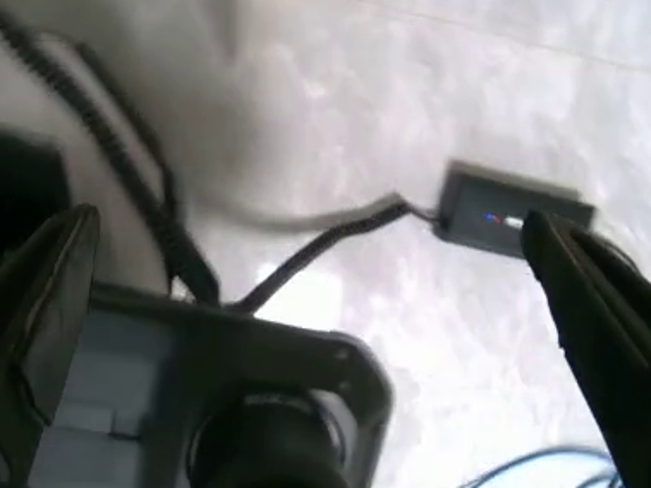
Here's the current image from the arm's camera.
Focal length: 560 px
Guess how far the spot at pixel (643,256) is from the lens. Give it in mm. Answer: 892 millimetres.
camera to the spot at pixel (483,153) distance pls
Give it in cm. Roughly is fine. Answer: 82 centimetres.
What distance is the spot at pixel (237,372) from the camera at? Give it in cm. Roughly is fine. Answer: 33 centimetres.
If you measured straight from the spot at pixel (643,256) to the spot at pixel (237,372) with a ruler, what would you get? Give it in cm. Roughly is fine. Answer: 77 centimetres.
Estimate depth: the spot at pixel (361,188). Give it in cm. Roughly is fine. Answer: 81 centimetres.
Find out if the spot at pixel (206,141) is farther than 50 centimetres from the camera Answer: Yes.
